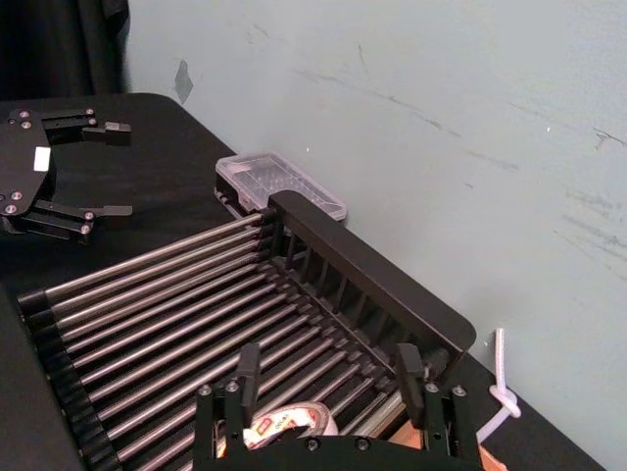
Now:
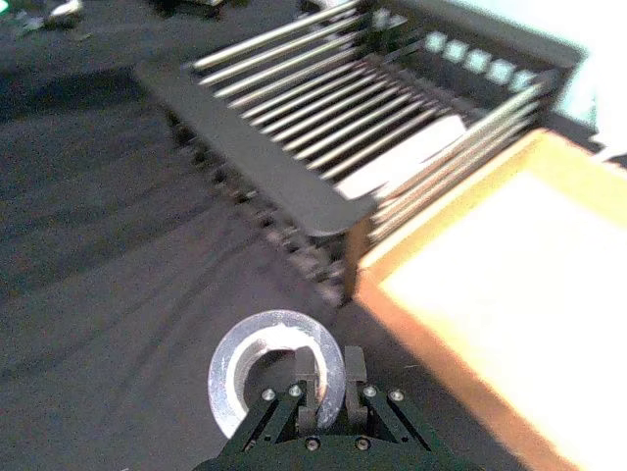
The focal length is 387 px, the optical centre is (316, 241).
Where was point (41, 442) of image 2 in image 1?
out of view
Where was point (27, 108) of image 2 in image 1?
out of view
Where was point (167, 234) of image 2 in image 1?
out of view
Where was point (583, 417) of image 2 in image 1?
out of view
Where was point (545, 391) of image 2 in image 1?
out of view
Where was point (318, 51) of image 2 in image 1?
[214, 260]
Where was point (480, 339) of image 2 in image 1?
out of view
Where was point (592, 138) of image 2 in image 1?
[492, 391]
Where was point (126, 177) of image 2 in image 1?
out of view
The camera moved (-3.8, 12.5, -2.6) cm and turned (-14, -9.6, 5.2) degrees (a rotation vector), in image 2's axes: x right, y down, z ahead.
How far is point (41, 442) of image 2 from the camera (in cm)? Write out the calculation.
Same point in image 1: out of view, so can't triangulate
Depth ≈ 20.8 cm
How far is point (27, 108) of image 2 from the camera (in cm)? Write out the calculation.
Same point in image 1: out of view, so can't triangulate
Depth ≈ 40.6 cm
